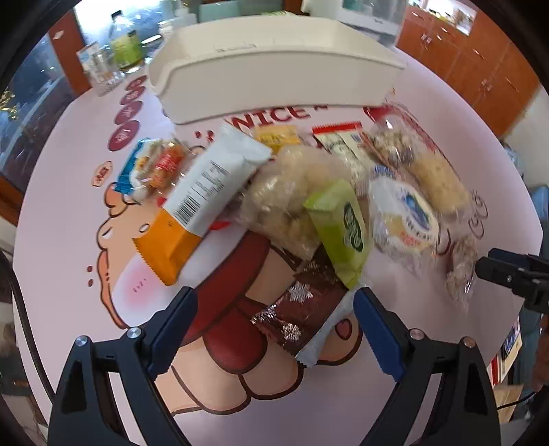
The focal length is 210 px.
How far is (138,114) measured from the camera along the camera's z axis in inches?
9.14

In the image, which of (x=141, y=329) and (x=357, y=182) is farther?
(x=357, y=182)

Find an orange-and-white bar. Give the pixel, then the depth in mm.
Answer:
(202, 199), 139 mm

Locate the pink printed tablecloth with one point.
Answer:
(69, 247)

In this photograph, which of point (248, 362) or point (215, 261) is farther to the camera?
point (215, 261)

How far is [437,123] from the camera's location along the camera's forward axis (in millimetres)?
249

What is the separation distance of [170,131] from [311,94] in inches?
6.90

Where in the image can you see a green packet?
(343,226)

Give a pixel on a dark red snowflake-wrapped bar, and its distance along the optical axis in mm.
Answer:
(294, 315), 127 mm

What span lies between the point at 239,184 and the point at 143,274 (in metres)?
0.110

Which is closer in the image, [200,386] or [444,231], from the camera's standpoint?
[200,386]

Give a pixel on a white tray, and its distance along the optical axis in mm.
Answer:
[274, 65], 163 mm

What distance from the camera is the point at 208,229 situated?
164mm

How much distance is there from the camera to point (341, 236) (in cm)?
12.5

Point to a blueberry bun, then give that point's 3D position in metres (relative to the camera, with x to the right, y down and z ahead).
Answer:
(405, 215), at (0.090, -0.011, 0.123)

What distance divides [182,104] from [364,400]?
329mm

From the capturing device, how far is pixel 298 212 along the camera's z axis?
0.141m

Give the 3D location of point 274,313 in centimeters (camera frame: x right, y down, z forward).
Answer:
(0.1, 5.2, 12.9)

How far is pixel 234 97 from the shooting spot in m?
0.196

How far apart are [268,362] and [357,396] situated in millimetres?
78

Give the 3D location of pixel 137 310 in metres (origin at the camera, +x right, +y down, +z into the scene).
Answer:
(-0.111, 0.064, 0.139)

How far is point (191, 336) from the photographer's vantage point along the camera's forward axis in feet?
0.442

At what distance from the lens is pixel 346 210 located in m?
0.126
